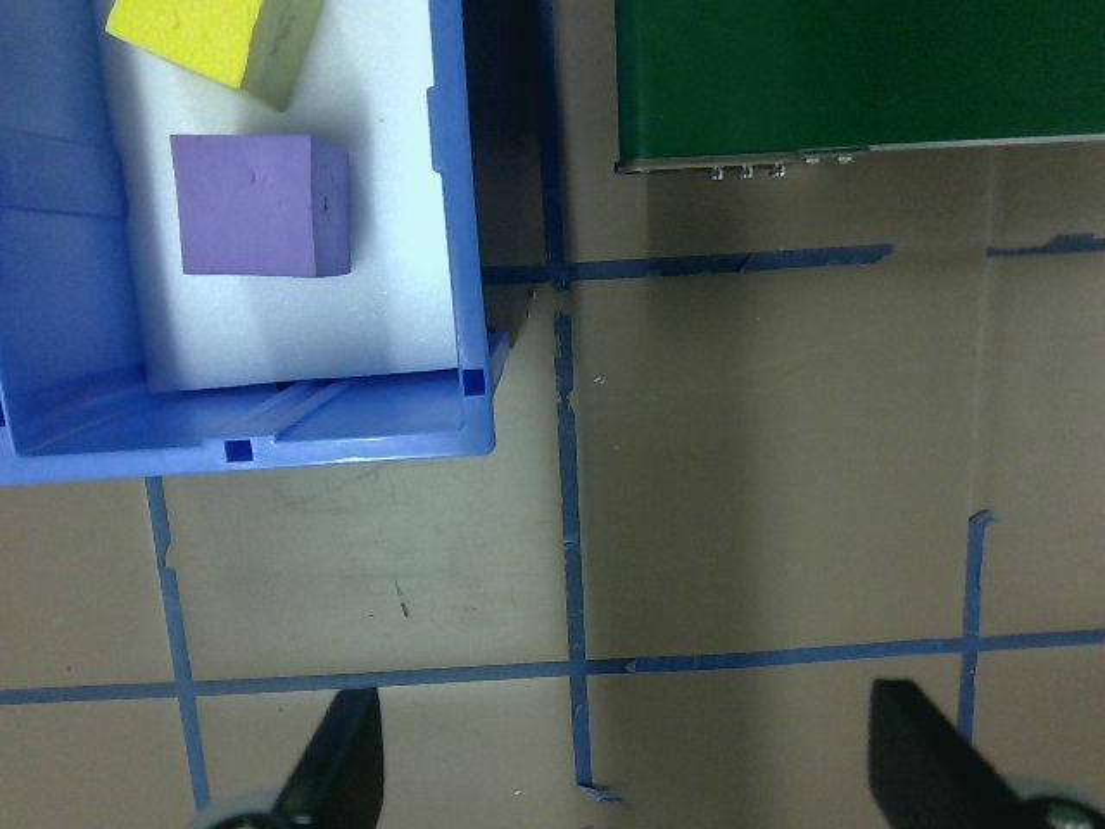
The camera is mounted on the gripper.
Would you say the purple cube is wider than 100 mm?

Nope

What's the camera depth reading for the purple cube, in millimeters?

342

